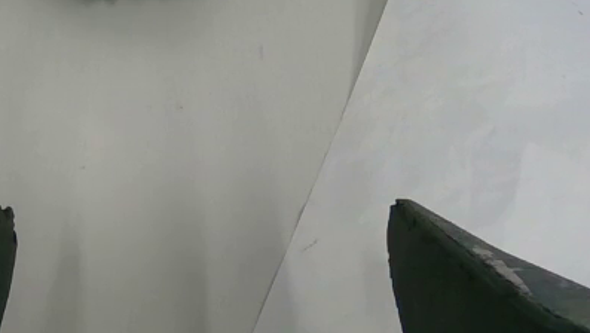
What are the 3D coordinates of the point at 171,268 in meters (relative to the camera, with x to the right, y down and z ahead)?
(-0.038, 0.031, 0.194)

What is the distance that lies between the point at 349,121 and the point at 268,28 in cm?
4.7

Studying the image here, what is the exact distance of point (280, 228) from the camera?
0.674 feet

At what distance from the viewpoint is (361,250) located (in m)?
0.207

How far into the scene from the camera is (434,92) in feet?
0.771

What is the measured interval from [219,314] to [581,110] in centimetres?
14.7

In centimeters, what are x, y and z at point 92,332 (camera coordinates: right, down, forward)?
(-5.9, 4.8, 18.3)

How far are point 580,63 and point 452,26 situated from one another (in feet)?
0.157

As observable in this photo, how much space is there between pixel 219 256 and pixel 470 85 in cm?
11.0

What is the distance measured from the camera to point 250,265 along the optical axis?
19.9 cm

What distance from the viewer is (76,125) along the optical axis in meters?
0.208

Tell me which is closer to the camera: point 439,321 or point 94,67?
point 439,321

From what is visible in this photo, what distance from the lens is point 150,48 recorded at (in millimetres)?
226

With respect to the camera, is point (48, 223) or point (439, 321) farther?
point (48, 223)

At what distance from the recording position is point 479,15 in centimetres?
25.2

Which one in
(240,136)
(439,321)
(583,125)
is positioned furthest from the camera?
(583,125)

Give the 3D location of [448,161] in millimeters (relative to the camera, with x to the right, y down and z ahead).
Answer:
(50, -2, 224)

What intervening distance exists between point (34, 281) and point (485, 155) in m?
0.152

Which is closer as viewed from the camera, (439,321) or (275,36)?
(439,321)

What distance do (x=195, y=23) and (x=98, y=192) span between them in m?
0.074

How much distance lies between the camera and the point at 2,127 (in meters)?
0.203

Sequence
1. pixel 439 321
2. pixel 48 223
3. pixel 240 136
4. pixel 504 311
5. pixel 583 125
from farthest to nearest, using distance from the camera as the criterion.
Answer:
pixel 583 125
pixel 240 136
pixel 48 223
pixel 439 321
pixel 504 311

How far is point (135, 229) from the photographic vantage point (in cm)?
19.7
